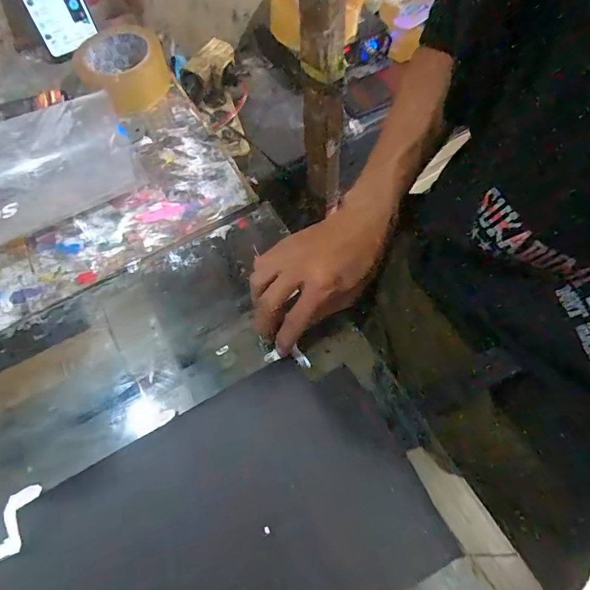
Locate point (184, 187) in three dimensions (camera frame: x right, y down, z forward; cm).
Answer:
(-12.3, -12.0, 44.7)

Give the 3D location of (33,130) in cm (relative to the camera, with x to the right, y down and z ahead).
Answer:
(-25.7, -16.2, 37.8)

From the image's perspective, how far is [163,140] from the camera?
1.550ft

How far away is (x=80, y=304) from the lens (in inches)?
15.88

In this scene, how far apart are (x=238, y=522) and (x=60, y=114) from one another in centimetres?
40.8

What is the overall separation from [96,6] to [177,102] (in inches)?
9.09

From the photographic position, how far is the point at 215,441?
15.07 inches

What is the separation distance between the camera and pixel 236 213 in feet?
1.463

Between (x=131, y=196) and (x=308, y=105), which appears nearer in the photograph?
(x=131, y=196)

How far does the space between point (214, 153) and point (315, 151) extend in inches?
8.21

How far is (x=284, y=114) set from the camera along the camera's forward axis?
2.228 ft

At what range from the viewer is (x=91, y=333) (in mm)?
395

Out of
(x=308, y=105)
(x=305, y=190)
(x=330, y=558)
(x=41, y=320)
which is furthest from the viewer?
(x=305, y=190)

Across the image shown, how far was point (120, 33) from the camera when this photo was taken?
1.603 feet

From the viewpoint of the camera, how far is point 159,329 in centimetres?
40.4

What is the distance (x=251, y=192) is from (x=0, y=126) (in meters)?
0.257

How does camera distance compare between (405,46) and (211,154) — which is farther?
(405,46)

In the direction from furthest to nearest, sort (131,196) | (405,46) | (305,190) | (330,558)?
(405,46)
(305,190)
(131,196)
(330,558)

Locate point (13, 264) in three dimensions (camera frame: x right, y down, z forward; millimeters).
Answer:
(-297, -33, 414)

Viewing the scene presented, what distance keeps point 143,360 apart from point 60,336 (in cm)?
8.6

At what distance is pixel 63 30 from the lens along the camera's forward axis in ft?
1.630

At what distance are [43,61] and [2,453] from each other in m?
0.504

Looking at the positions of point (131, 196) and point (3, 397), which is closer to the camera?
point (3, 397)
